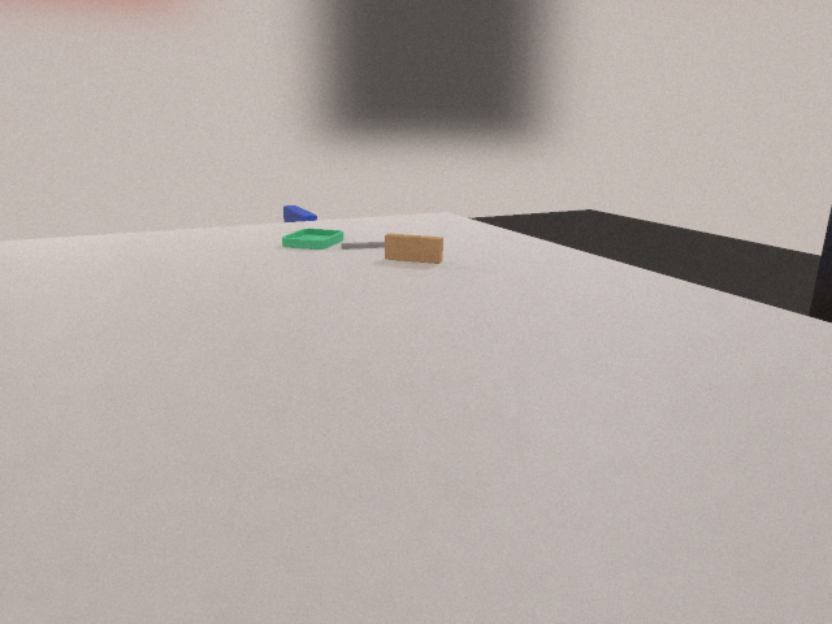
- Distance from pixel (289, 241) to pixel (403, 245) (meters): 0.167
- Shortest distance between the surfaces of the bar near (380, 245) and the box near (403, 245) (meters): 0.058
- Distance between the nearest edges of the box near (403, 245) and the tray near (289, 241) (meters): 0.095
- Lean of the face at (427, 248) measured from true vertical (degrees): 0
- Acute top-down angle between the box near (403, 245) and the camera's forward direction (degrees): 72
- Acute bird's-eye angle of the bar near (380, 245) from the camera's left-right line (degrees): 16
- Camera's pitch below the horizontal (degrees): 17
